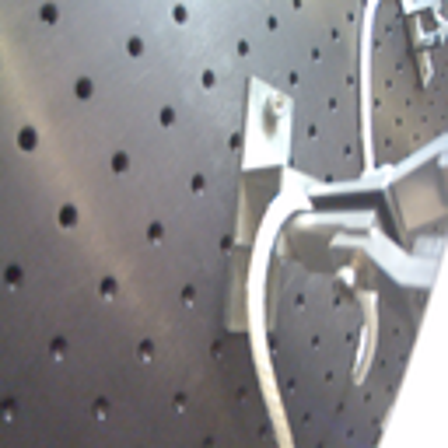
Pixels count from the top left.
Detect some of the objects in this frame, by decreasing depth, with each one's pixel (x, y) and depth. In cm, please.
metal mounting bracket: [418, 29]; 28.3 cm
metal mounting bracket: [264, 173]; 15.1 cm

